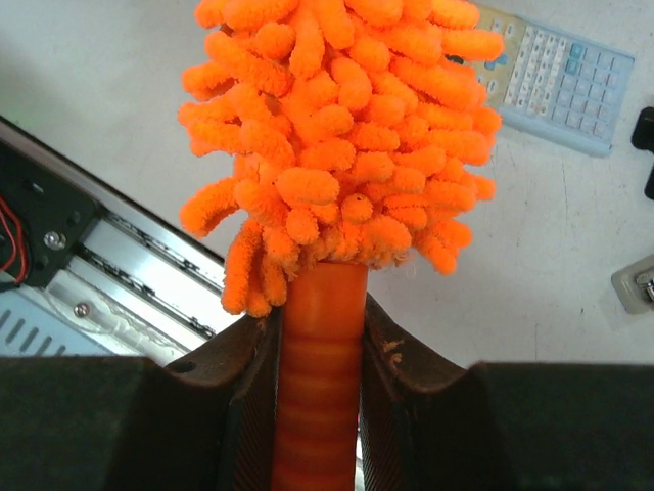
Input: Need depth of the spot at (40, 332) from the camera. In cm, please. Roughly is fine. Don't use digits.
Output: Twenty-six centimetres.
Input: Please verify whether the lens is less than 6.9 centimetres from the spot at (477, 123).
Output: No.
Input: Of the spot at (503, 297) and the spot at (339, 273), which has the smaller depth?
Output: The spot at (339, 273).
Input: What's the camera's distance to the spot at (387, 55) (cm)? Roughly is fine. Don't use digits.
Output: Ten centimetres.
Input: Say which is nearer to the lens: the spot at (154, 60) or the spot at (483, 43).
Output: The spot at (483, 43).
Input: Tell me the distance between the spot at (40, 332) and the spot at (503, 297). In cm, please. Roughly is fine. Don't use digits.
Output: Thirty-two centimetres.
